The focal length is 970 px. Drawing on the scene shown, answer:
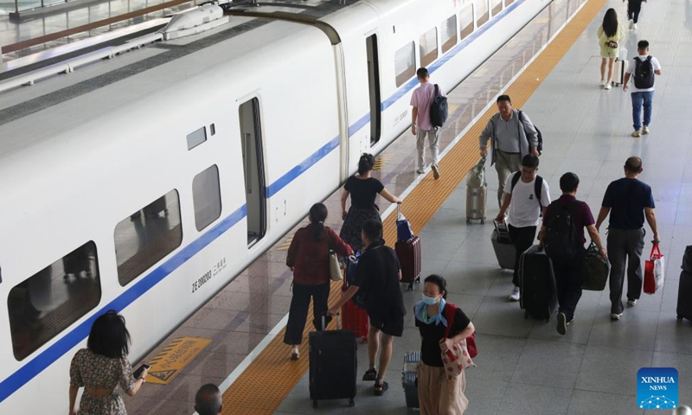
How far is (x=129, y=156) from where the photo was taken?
7402 mm

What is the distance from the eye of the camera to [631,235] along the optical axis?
8992 millimetres

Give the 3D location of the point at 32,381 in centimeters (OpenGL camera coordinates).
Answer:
(-205, -114, -639)

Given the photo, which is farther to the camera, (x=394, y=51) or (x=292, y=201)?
(x=394, y=51)

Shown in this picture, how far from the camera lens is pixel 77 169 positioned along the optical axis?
6.82 meters

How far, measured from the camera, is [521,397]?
7.91 m

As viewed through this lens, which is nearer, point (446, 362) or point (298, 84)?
point (446, 362)

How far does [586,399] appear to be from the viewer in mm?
7832

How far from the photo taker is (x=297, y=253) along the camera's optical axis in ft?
27.5

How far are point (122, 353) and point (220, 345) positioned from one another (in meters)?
3.23

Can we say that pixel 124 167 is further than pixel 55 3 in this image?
No

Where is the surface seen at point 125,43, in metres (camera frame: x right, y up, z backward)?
(-2.12, 1.58, -9.38)

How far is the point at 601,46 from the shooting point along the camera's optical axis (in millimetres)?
18422

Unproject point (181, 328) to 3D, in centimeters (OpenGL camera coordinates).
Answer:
(-162, -120, -960)

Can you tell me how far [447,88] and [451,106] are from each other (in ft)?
5.97

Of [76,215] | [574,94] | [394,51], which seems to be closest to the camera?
[76,215]

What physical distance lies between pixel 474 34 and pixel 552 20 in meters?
10.3

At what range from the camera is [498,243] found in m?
10.2

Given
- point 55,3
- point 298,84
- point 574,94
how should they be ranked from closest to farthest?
point 298,84, point 574,94, point 55,3

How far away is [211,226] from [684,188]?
7.07m

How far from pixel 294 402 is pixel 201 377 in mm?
1049

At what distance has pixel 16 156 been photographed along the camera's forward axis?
6.44m

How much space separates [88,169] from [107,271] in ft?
2.53
